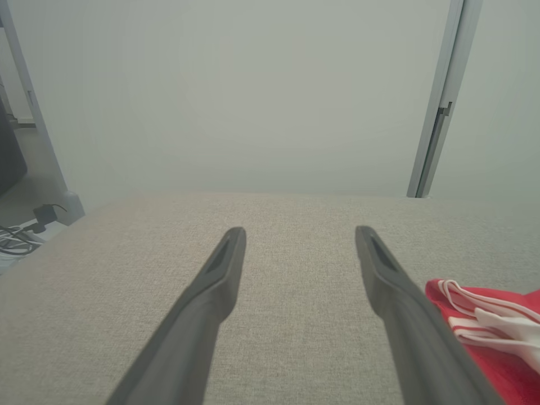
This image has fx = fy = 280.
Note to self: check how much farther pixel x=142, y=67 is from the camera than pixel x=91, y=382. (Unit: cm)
44.0 centimetres.
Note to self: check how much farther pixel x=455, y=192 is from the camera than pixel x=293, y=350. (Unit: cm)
52.0 centimetres.
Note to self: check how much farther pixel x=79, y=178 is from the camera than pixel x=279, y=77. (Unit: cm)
17.5 centimetres.
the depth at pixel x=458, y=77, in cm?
59.7 centimetres.
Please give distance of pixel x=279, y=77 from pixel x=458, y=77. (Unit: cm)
42.5 centimetres.
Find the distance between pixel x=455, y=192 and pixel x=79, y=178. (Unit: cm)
105.4 centimetres.
